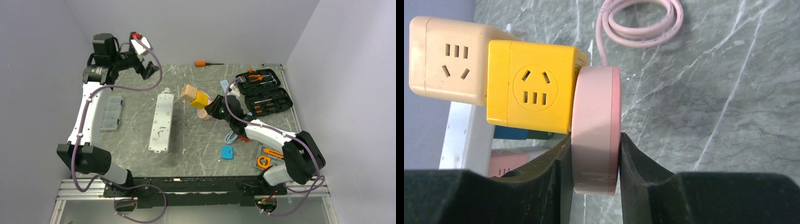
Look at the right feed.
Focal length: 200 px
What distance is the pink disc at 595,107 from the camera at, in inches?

4.7 inches

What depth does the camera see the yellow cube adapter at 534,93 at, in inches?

5.2 inches

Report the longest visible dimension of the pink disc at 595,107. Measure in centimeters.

8.3 centimeters

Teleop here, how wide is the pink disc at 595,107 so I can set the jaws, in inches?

1.1 inches

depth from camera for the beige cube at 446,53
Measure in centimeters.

13.4 centimeters

